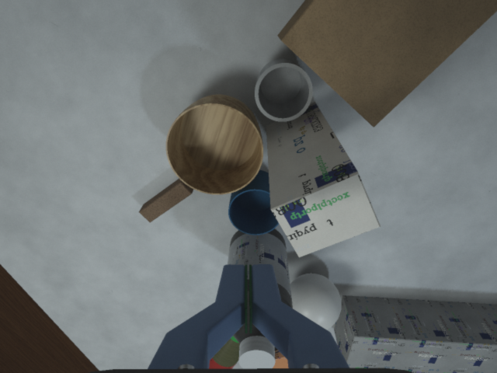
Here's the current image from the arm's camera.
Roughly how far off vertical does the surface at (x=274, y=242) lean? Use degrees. 0
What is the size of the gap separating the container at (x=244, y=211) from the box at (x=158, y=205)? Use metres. 0.041
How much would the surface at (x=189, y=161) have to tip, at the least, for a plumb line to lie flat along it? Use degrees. 7
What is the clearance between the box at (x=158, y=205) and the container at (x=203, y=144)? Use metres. 0.020
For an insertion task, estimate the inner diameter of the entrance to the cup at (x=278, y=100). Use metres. 0.041
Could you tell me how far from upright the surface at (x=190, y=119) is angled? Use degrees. 90
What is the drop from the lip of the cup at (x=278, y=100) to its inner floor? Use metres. 0.041
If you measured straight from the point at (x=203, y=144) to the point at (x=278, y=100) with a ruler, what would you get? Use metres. 0.087
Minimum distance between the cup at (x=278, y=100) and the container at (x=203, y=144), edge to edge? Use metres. 0.011
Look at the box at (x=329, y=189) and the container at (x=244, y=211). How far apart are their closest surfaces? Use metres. 0.021
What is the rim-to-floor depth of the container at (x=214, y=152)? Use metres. 0.045
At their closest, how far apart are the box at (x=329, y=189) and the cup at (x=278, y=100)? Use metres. 0.008
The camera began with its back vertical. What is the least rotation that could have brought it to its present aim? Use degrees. 62
